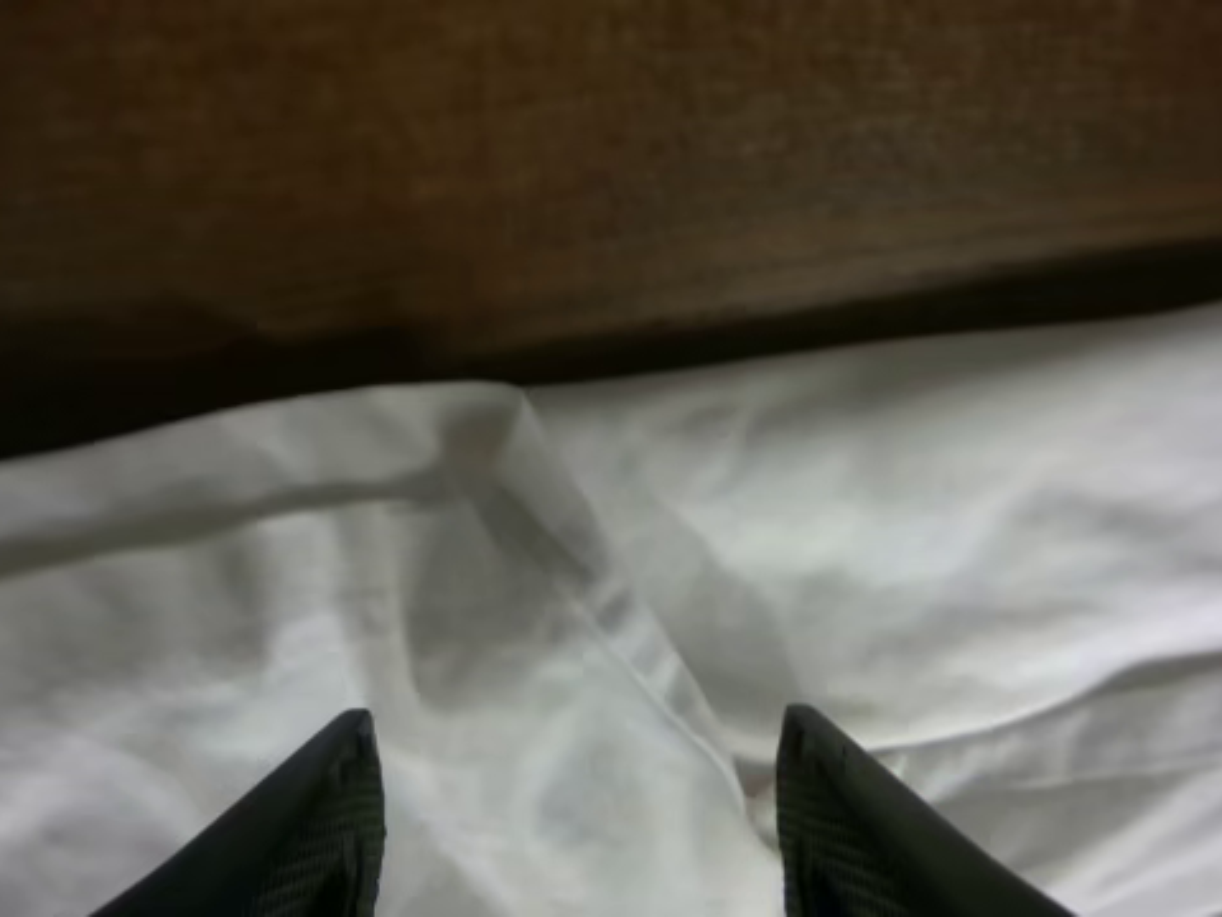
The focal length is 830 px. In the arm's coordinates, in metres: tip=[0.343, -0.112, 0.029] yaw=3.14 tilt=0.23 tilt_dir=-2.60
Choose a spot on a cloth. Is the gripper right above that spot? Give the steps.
Cloth: at (1022, 543)
Where the gripper would land: (540, 624)
Error right in the picture ≈ 0.080 m
Error up in the picture ≈ 0.006 m
Picture right, in the arm's axes = (cos(yaw), sin(yaw)) = (cos(3.14), sin(3.14)) = (-1.000, 0.002)
Picture up, in the arm's axes = (-sin(yaw), cos(yaw)) = (-0.002, -1.000)
Move = error right · picture right + error up · picture up = 0.080 · (-1.000, 0.002) + 0.006 · (-0.002, -1.000) = (-0.080, -0.006) m
Goal = tip + move = (0.343, -0.112) + (-0.080, -0.006) = (0.263, -0.118) m
Distance to move = √((-0.080)² + (-0.006)²) = 0.080 m
Lined up (within 0.02 m)? 0.080 ≥ 0.02, so no
